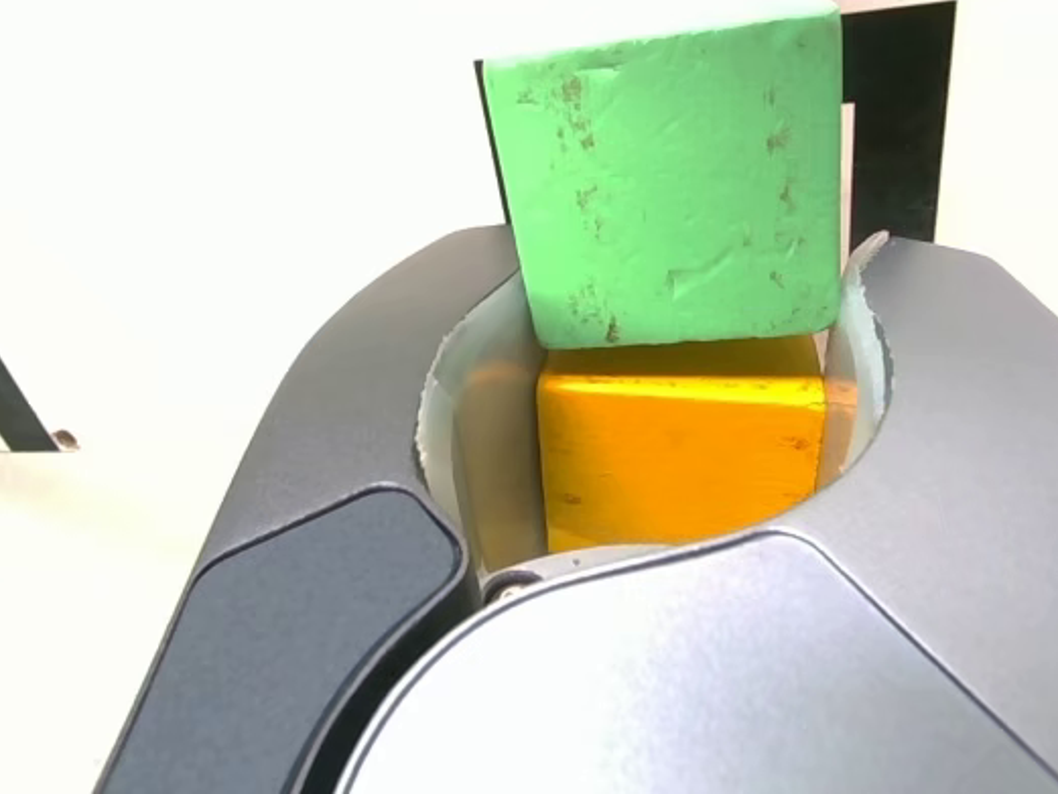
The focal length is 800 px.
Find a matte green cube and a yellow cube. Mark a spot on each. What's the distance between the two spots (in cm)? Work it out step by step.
Matte green cube: pixel (673, 163), depth ≈ 8.9 cm
Yellow cube: pixel (673, 443), depth ≈ 10.5 cm
Gap in the image plane ≈ 3.4 cm
Depth gap = 10.5 - 8.9 = 1.6 cm
Total distance = √(gap in the image plane² + depth gap²) = √(3.4² + 1.6²) = 3.8 cm
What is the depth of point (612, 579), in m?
0.061
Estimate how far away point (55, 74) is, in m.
0.192
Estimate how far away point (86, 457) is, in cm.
26.6
